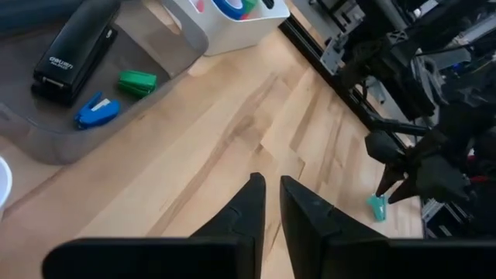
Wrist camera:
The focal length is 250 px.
Input: Along the camera's axes (x right, y down, z forward), how many millimeters is the black stapler from the gripper's fingertips in x, in y, and in z? Make each value positive if it lies on that axis's positive side of the fingertips.
Output: (-179, -103, 128)
